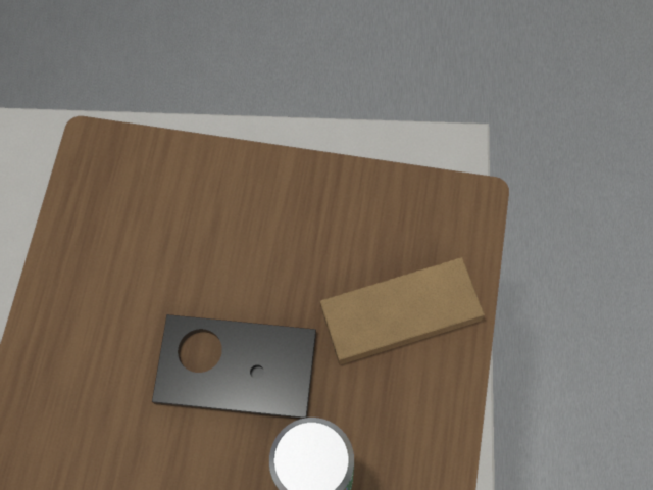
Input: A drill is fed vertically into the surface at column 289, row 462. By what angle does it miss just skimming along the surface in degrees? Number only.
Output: 90
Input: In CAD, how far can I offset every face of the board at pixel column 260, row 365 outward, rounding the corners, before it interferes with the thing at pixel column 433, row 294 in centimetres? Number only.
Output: 1
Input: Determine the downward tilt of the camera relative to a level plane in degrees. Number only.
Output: 71
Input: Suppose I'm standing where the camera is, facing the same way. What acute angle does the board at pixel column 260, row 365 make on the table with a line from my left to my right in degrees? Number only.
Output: 6
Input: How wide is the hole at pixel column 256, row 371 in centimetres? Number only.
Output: 1
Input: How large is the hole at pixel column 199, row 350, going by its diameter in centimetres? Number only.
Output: 4
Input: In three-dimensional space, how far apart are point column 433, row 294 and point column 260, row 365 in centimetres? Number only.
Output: 15
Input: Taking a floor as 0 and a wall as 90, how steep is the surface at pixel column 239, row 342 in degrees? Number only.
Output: 0
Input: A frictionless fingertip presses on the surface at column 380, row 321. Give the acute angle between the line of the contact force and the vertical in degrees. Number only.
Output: 0
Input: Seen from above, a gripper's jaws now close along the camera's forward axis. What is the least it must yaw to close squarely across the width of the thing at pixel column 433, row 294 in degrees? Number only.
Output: 17
